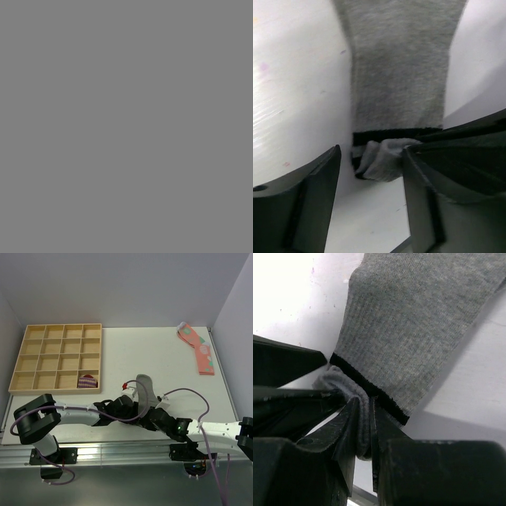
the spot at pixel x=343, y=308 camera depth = 152 millimeters
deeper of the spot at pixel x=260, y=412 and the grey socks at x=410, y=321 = the grey socks at x=410, y=321
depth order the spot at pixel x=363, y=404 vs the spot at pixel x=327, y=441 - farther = the spot at pixel x=363, y=404
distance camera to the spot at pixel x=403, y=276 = 120 millimeters
